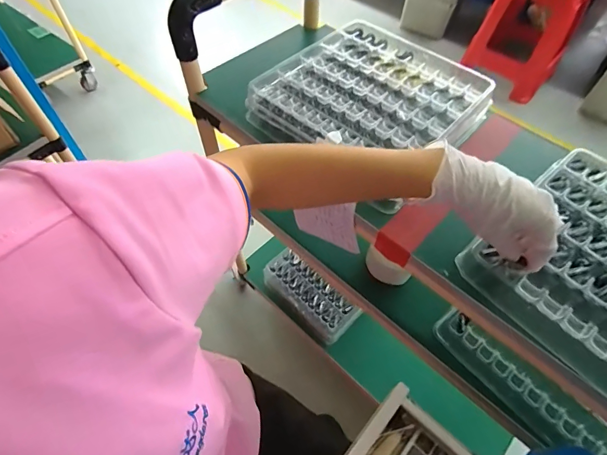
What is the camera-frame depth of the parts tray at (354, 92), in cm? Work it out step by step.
Edge pixels: (247, 84), (491, 101)
True size across the view ≈ 34.4 cm
Size in pixels = √((491 − 247)² + (101 − 84)²) = 245 px
Focal length ≈ 360 px
Distance from the camera = focal length × true size / size in pixels = 360 × 34.4 / 245 = 50.5 cm
